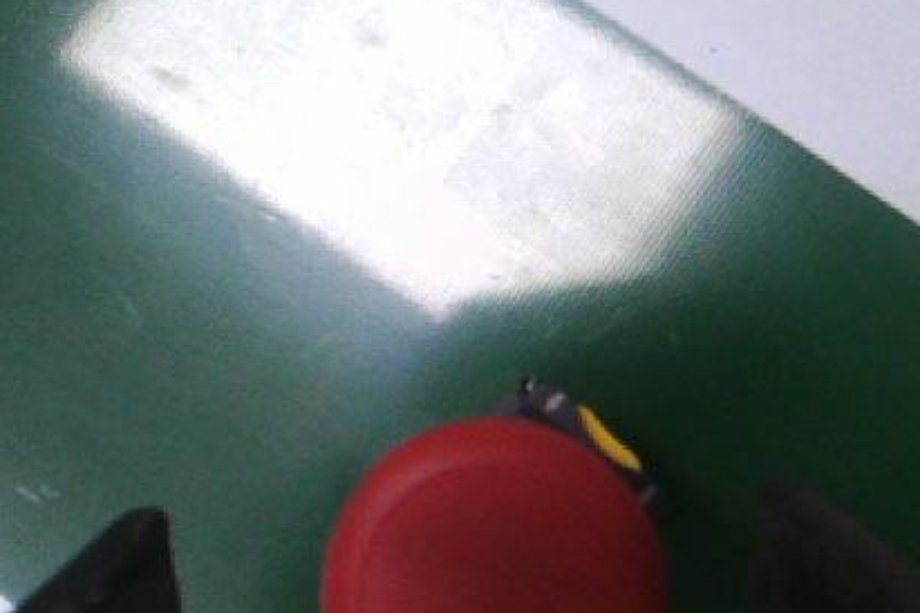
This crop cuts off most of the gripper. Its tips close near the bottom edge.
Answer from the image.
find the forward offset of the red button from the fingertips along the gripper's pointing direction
14 millimetres.
